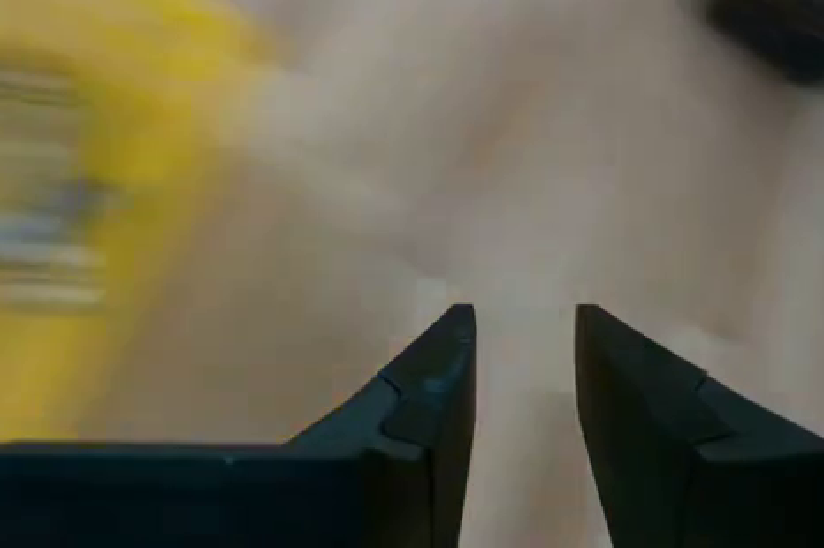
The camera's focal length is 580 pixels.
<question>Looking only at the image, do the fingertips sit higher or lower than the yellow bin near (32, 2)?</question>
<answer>Lower</answer>
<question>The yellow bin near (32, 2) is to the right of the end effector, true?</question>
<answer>Nope</answer>
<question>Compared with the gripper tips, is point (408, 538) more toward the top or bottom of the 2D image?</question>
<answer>Bottom</answer>
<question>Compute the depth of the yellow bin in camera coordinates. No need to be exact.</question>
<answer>162 mm</answer>
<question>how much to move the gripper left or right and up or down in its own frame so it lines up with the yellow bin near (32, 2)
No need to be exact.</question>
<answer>Left by 138 mm / up by 62 mm</answer>
